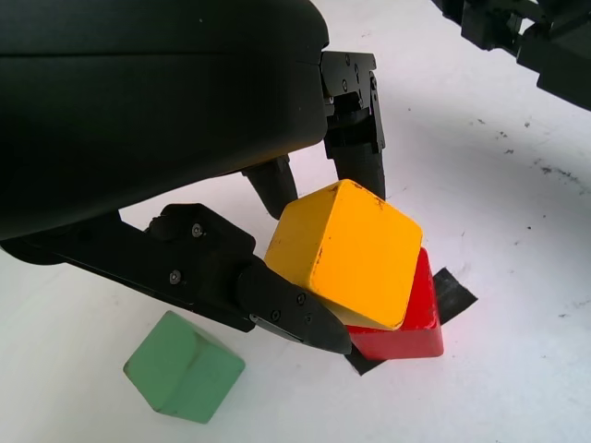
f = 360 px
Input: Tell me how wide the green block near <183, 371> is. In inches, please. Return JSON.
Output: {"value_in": 2.6}
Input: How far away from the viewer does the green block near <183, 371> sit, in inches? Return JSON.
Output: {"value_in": 8.4}
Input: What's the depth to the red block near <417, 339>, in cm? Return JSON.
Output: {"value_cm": 19.3}
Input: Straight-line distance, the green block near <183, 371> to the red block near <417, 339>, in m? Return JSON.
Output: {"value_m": 0.136}
